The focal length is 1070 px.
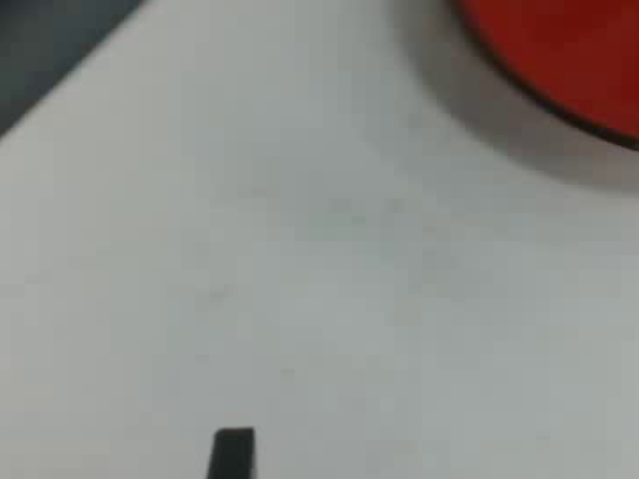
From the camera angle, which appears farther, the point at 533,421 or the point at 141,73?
the point at 141,73

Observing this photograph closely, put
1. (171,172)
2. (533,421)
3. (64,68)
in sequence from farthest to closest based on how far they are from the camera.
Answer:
1. (64,68)
2. (171,172)
3. (533,421)

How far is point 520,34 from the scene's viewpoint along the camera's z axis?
47.3 centimetres

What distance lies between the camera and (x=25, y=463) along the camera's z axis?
1.425ft

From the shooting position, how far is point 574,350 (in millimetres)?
434

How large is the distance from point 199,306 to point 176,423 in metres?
0.050

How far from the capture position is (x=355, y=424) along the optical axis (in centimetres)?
43.0

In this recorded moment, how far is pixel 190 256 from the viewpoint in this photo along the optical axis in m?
0.460

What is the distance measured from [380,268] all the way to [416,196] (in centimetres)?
3.6

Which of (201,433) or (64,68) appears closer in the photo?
(201,433)

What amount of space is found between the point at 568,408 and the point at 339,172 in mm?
138

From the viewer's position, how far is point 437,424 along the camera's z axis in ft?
1.403

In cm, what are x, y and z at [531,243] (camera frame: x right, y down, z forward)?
(8.9, 0.2, 45.1)

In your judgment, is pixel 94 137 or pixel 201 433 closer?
pixel 201 433

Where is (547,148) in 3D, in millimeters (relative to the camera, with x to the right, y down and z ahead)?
(98, -39, 465)

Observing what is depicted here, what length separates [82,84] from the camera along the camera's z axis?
19.36 inches

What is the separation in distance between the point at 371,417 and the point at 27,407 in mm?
142

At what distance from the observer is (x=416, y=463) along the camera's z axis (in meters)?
0.423

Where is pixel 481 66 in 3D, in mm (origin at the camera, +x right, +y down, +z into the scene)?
(72, -77, 480)

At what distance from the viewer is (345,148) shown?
47.2 centimetres

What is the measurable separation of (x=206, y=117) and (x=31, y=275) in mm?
104

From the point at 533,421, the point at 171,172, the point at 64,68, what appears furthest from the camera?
the point at 64,68

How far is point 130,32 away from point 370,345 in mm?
186
